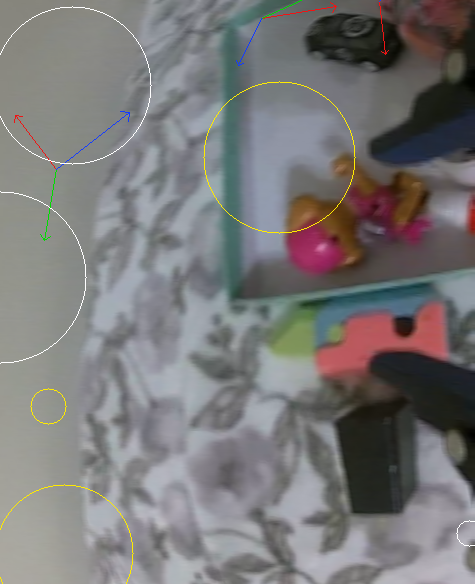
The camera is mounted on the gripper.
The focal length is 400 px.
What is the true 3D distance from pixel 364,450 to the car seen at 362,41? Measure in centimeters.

22.9

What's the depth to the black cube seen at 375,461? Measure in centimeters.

16.5

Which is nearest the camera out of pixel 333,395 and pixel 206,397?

pixel 333,395

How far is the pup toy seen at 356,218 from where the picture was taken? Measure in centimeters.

20.0

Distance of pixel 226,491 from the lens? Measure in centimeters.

25.6

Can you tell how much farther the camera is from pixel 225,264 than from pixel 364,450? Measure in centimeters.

7.4

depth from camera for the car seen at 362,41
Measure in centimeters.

20.3

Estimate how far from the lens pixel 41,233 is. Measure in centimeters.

36.3

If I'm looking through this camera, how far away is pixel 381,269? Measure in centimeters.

21.1

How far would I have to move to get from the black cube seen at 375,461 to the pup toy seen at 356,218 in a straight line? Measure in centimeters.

12.1

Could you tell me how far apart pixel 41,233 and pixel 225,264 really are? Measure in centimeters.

22.6

